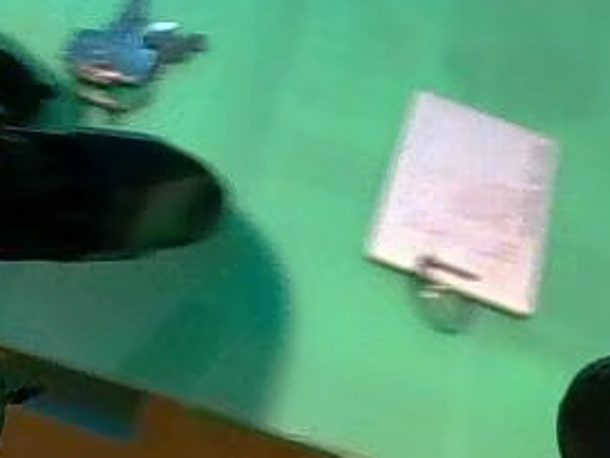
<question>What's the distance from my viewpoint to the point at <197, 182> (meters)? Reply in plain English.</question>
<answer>The point at <197, 182> sits 0.207 meters from the camera.</answer>
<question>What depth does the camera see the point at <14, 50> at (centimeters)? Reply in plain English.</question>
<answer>The distance between the lens and the point at <14, 50> is 26.9 centimeters.</answer>
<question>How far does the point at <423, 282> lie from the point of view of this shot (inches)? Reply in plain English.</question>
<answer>The camera is separated from the point at <423, 282> by 10.1 inches.</answer>
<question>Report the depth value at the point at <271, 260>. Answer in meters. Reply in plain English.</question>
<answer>Looking through the camera, the point at <271, 260> is about 0.248 meters away.</answer>
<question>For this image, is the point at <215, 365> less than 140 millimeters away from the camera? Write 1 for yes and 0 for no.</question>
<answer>0</answer>
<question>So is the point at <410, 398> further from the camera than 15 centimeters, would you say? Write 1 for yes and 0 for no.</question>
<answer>1</answer>
